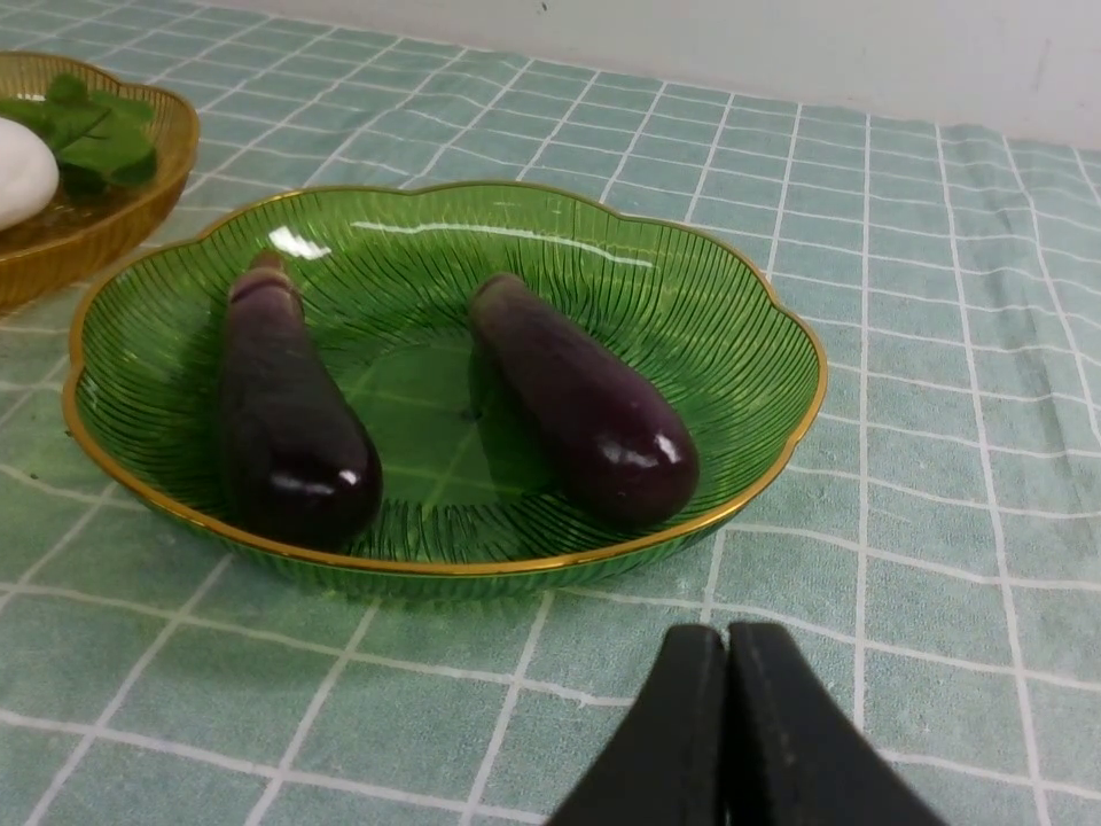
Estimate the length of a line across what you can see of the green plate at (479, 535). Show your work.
True size: about 23.6 cm
Edges: (64, 390), (825, 390)
Apparent size = 825 - 64 = 761 px
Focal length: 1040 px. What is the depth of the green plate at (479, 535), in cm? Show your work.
Distance from the camera = focal length * true size / apparent size = 1040 * 23.6 / 761 = 32.3 cm
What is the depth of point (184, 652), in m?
0.289
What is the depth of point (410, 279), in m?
0.446
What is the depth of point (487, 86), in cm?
71.2
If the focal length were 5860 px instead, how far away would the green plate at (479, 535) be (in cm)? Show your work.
Distance from the camera = focal length * true size / apparent size = 5860 * 23.6 / 761 = 181.7 cm
